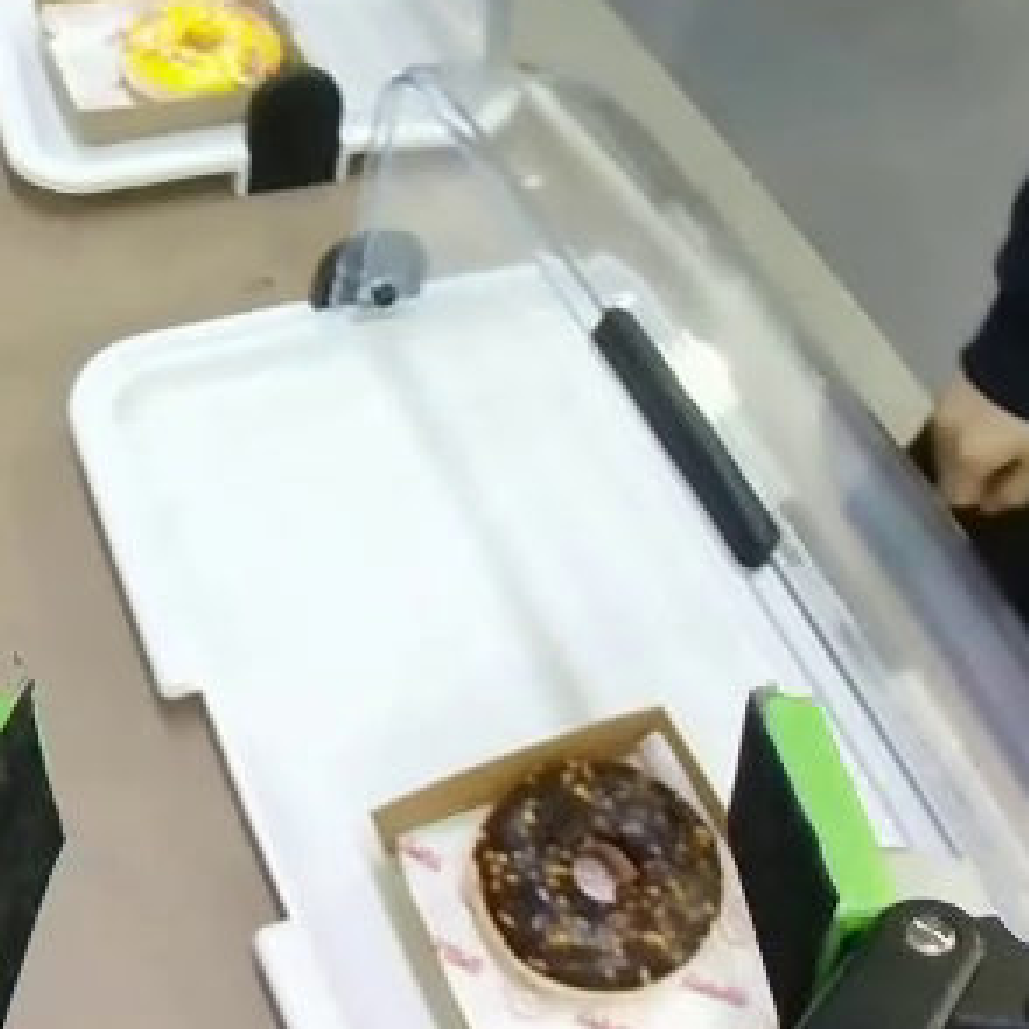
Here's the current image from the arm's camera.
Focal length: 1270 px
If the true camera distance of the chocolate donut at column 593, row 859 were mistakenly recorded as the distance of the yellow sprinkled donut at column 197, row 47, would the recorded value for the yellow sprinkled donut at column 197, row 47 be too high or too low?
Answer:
too low
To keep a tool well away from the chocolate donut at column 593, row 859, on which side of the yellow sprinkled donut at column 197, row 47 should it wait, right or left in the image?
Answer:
left
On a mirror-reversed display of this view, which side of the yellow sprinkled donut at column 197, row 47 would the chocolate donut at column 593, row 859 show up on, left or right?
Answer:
left
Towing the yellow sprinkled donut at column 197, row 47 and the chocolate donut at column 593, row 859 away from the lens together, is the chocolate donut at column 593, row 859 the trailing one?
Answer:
yes
